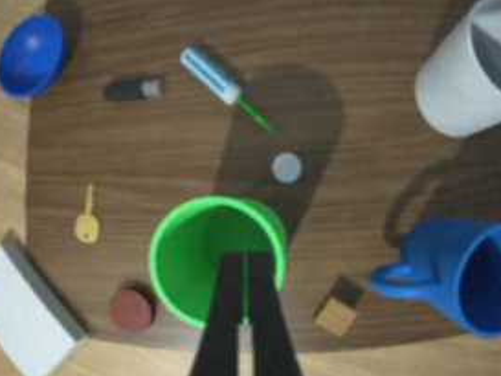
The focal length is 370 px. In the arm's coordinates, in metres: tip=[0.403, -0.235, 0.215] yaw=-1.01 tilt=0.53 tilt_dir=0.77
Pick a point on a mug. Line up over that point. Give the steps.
Mug: at (197, 255)
Spot straight below the gripper: (273, 224)
Gap right in the image ≈ -0.057 m
Gap up in the image ≈ -0.022 m
Image right, in the arm's axes = (cos(yaw), sin(yaw)) = (cos(-1.01), sin(-1.01)) = (0.532, -0.847)
Image up, in the arm's axes = (-sin(yaw), cos(yaw)) = (0.847, 0.532)
Move = gap right × image right + gap up × image up = -0.057 × (0.532, -0.847) + (-0.022) × (0.847, 0.532) = (-0.049, 0.037) m
New position = tip + move = (0.403, -0.235) + (-0.049, 0.037) = (0.354, -0.198) m
Length of the move = √((-0.049)² + 0.037²) = 0.061 m
Lined up before the move (within 0.02 m)? 0.061 ≥ 0.02, so no
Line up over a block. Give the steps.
Block: at (334, 314)
Spot straight below the gripper: (273, 224)
Gap right in the image ≈ 0.047 m
Gap up in the image ≈ -0.071 m
Image right, in the arm's axes = (cos(yaw), sin(yaw)) = (cos(-1.01), sin(-1.01)) = (0.532, -0.847)
Image up, in the arm's axes = (-sin(yaw), cos(yaw)) = (0.847, 0.532)
Move = gap right × image right + gap up × image up = 0.047 × (0.532, -0.847) + (-0.071) × (0.847, 0.532) = (-0.035, -0.078) m
New position = tip + move = (0.403, -0.235) + (-0.035, -0.078) = (0.368, -0.313) m
Length of the move = √((-0.035)² + (-0.078)²) = 0.085 m
Lined up before the move (within 0.02 m)? 0.085 ≥ 0.02, so no
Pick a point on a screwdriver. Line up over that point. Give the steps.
Screwdriver: at (217, 81)
Spot straight below the gripper: (273, 224)
Gap right in the image ≈ -0.042 m
Gap up in the image ≈ 0.114 m
Image right, in the arm's axes = (cos(yaw), sin(yaw)) = (cos(-1.01), sin(-1.01)) = (0.532, -0.847)
Image up, in the arm's axes = (-sin(yaw), cos(yaw)) = (0.847, 0.532)
Move = gap right × image right + gap up × image up = -0.042 × (0.532, -0.847) + 0.114 × (0.847, 0.532) = (0.074, 0.096) m
New position = tip + move = (0.403, -0.235) + (0.074, 0.096) = (0.477, -0.139) m
Length of the move = √(0.074² + 0.096²) = 0.121 m
Lined up before the move (within 0.02 m)? 0.121 ≥ 0.02, so no
